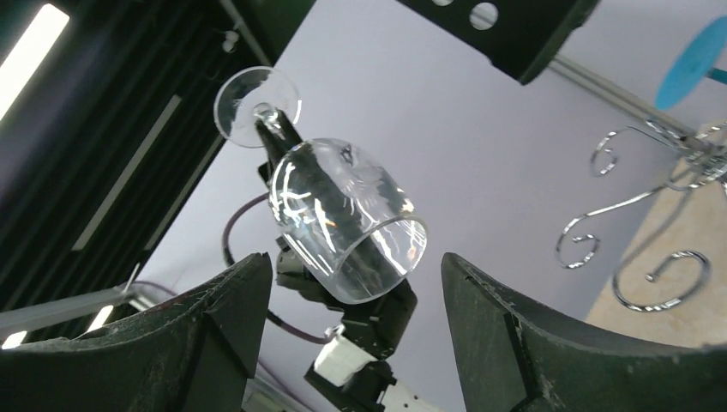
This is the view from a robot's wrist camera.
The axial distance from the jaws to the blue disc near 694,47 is 21.6 cm.
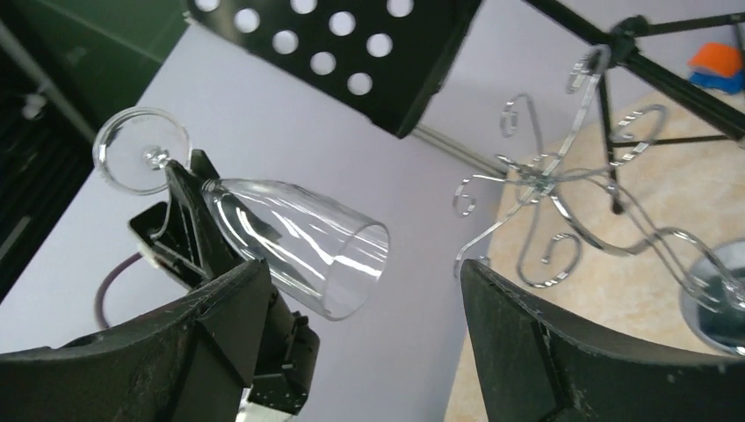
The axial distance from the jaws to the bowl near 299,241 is 7.9 cm.
